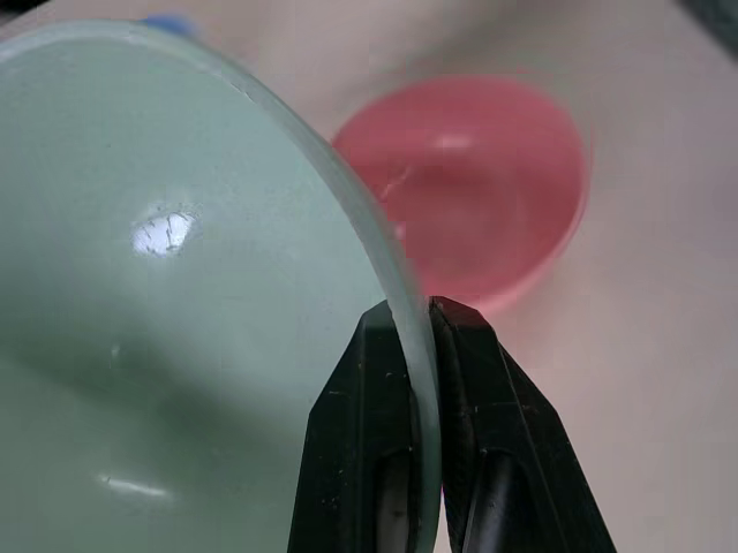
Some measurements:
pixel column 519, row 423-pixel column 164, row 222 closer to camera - Pixel column 519, row 423.
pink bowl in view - 1.
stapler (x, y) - Not in this picture.
